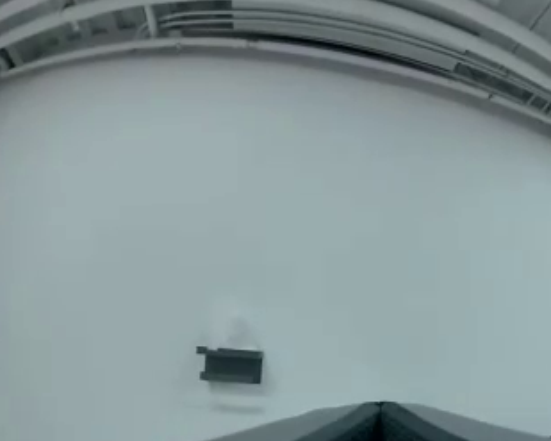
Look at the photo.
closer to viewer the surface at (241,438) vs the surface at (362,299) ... surface at (241,438)
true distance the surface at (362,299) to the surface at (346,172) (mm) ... 508
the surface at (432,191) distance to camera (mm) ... 997
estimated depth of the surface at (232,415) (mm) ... 677
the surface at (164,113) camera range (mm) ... 1251
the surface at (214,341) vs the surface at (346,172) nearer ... surface at (214,341)
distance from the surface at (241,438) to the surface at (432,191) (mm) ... 1152
